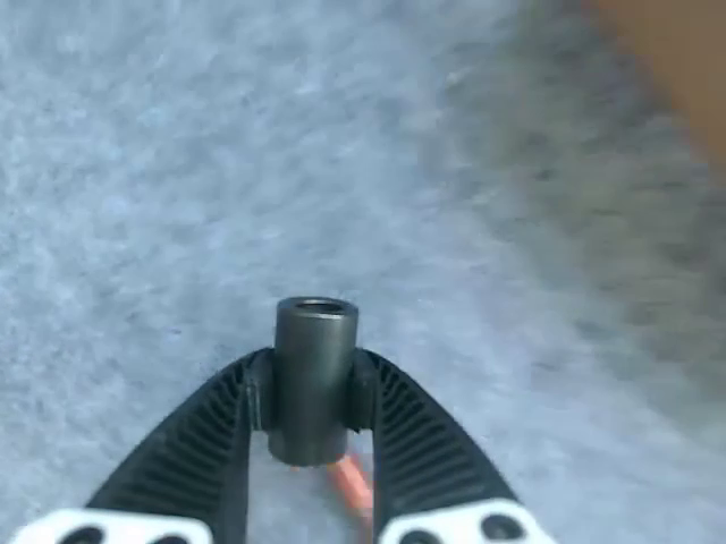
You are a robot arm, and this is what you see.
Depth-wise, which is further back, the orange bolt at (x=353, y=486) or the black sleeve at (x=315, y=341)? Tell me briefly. It would be the orange bolt.
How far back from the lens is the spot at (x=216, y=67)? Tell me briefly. Roughly 0.137 meters from the viewpoint.
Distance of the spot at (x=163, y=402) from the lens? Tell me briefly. Close to 0.151 meters.
